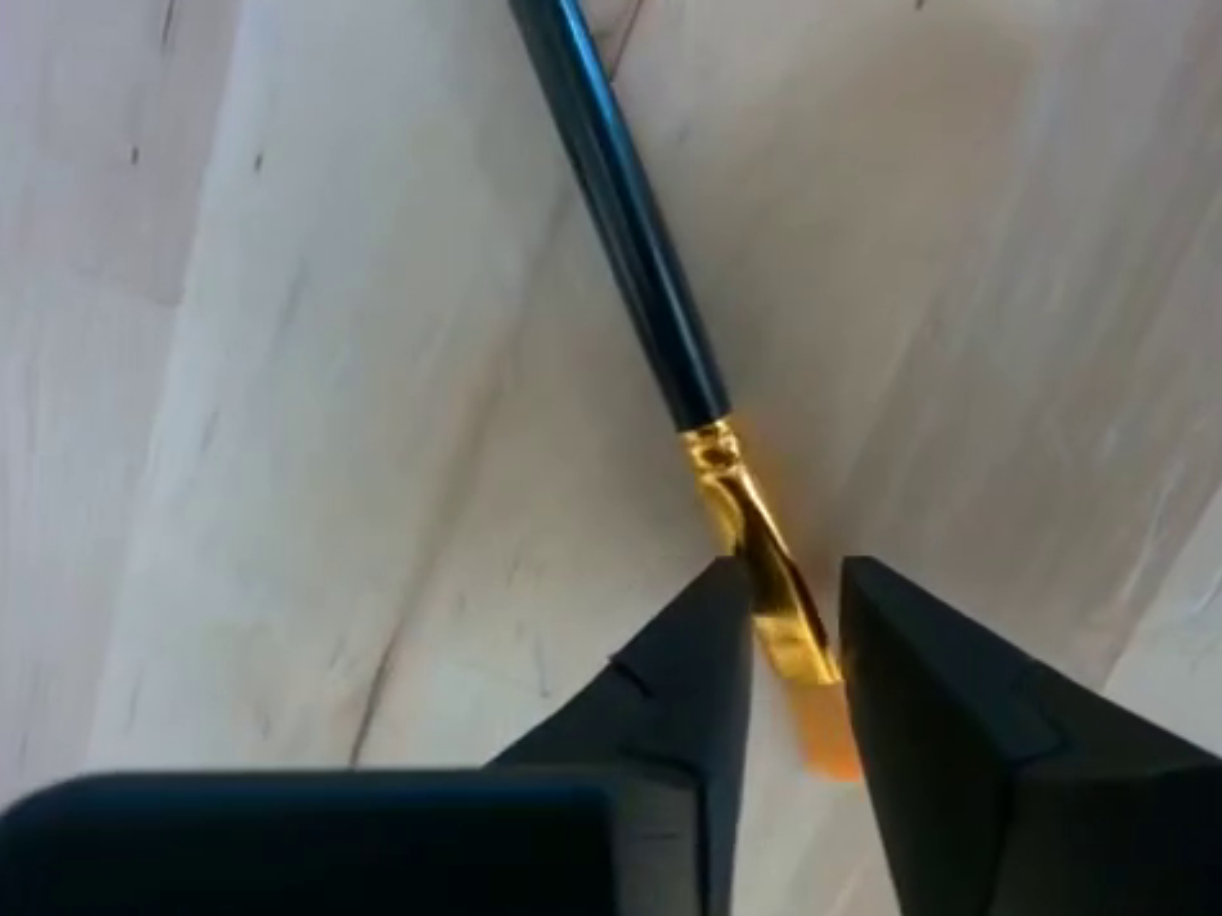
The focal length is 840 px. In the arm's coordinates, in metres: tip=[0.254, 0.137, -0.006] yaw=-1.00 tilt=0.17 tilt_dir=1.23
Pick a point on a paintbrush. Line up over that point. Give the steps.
Paintbrush: pixel (647, 307)
Spot straight below the gripper: (812, 596)
Offset right in the picture ≈ -0.020 m
Offset up in the picture ≈ 0.037 m
Picture right, in the arm's axes = (cos(yaw), sin(yaw)) = (cos(-1.00), sin(-1.00)) = (0.540, -0.841)
Picture up, in the arm's axes = (-sin(yaw), cos(yaw)) = (0.841, 0.540)
Move = offset right × picture right + offset up × picture up = -0.020 × (0.540, -0.841) + 0.037 × (0.841, 0.540) = (0.020, 0.037) m
Goal = tip + move = (0.254, 0.137) + (0.020, 0.037) = (0.274, 0.174) m
Length of the move = √(0.020² + 0.037²) = 0.042 m
Already lined up (within 0.02 m)? 0.042 ≥ 0.02, so no
